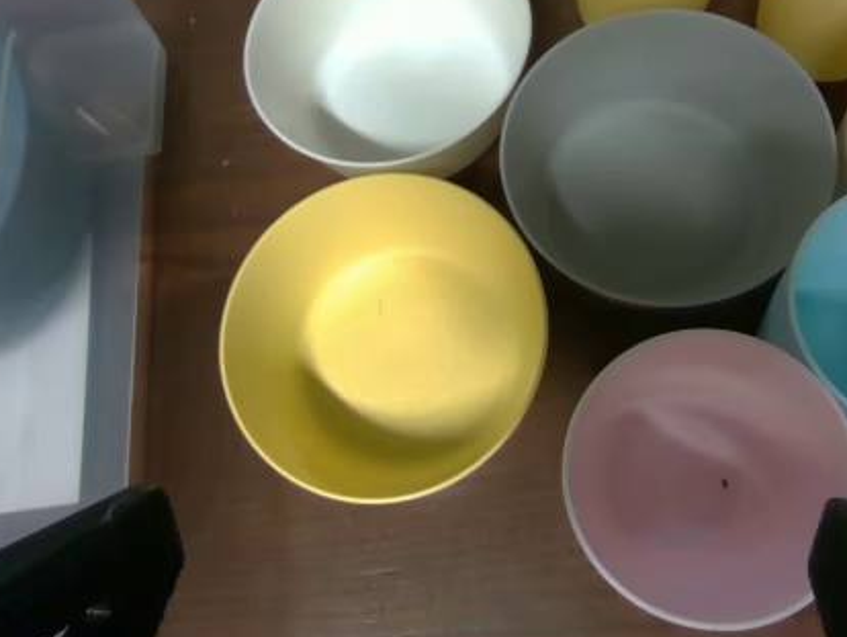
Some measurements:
(1) For alignment with the pink cup at (x=710, y=451), would you move the gripper left or right?
Options: left | right
Solution: right
(2) Say how far the tool tip is from the white cup at (x=389, y=37).
Options: 27.8 cm | 43.2 cm
Solution: 27.8 cm
(3) State the lateral offset of the yellow bowl at (x=383, y=336) with respect to the gripper tips.
Options: right: 4.4 cm | left: 4.4 cm
Solution: left: 4.4 cm
(4) What direction, left or right, puts the gripper in line with the container at (x=7, y=142)?
Options: left | right
Solution: left
(5) In the image seen by the wrist camera, must the arm shift upward or downward to aim at the container at (x=7, y=142)?
Options: up | down
Solution: up
(6) What's the remaining forward stroke to the container at (x=7, y=142)?
Options: 14.4 cm | 87.7 cm | 26.3 cm | 48.0 cm
Solution: 14.4 cm
